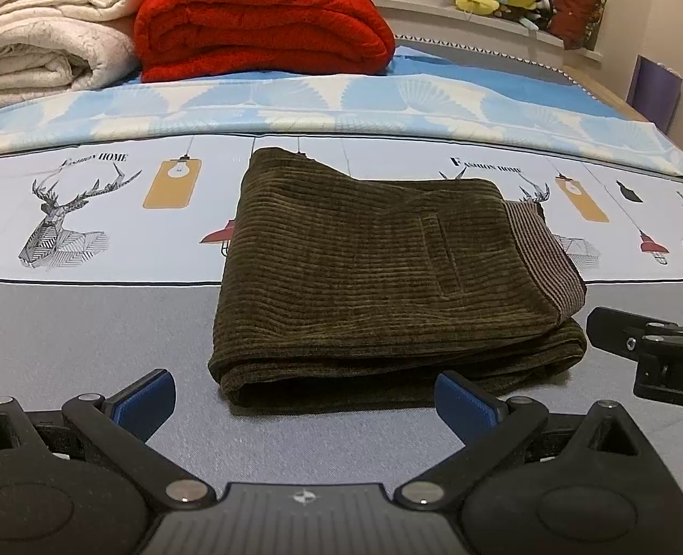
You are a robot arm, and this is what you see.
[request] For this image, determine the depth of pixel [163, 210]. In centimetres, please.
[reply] 43.9 centimetres from the camera.
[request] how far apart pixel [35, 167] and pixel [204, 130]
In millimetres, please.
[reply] Close to 296 millimetres.
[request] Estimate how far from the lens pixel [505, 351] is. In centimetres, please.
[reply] Around 28.3 centimetres.
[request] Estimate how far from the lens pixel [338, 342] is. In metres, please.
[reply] 0.259 metres or so.
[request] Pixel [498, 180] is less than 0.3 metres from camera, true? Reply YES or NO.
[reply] NO
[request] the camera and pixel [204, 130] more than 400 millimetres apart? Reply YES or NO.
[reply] YES
